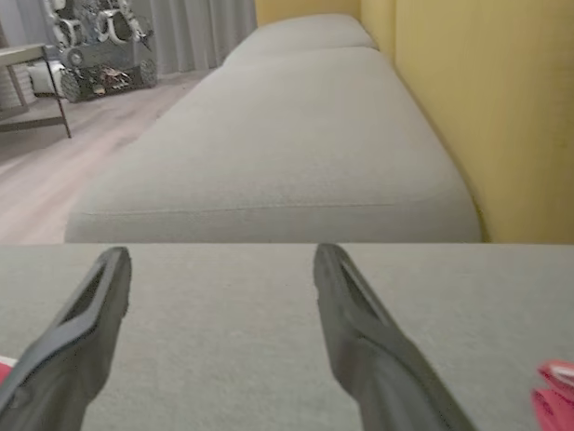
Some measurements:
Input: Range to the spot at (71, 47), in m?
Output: Roughly 3.16 m.
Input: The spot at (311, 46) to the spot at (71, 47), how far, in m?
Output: I'd say 2.32 m.
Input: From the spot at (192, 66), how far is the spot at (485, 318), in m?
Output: 3.76 m or so.
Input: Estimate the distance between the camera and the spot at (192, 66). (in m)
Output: I'd say 3.71 m.
